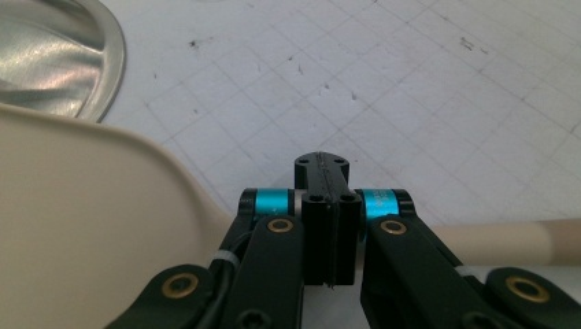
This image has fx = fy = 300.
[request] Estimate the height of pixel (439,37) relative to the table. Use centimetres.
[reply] 0.0
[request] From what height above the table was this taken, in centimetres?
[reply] 11.4
